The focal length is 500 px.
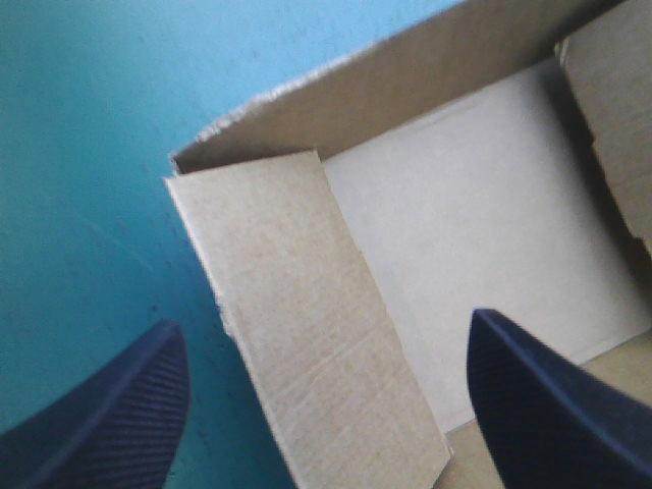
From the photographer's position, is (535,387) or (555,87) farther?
(555,87)

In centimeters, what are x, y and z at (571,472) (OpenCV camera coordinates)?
(3.7, 3.7, 7.5)

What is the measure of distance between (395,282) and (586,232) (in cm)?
12.2

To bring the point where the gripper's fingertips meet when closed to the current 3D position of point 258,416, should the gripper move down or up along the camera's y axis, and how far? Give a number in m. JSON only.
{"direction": "down", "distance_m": 0.085}

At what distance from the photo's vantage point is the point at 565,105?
0.320 meters

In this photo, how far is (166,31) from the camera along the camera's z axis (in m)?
0.313

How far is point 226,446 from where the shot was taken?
0.981 feet

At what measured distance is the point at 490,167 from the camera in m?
0.314

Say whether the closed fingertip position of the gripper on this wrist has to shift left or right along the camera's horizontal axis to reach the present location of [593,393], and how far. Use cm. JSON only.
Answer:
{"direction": "right", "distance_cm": 4.1}

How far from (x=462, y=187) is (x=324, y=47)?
0.403ft

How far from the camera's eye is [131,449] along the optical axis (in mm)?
89

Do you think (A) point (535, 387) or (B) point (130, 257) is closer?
(A) point (535, 387)

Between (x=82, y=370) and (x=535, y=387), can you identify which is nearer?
(x=535, y=387)

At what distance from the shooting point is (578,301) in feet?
1.020

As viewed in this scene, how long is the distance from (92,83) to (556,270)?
0.306m

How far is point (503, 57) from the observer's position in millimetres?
269

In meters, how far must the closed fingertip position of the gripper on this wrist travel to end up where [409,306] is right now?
0.194

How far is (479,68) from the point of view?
26.9 centimetres

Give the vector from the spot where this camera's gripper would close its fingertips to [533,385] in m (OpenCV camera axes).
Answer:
(0.035, -0.003, -0.033)

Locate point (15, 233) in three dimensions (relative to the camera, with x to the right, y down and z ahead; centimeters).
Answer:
(-18.1, 0.9, 30.1)

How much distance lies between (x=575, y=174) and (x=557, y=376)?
26.3 centimetres

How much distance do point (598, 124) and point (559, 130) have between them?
0.043 metres

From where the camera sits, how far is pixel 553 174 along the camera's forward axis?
1.034 feet

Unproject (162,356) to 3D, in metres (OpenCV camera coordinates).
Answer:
(-0.032, 0.028, 0.102)

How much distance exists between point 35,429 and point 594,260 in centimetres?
31.8
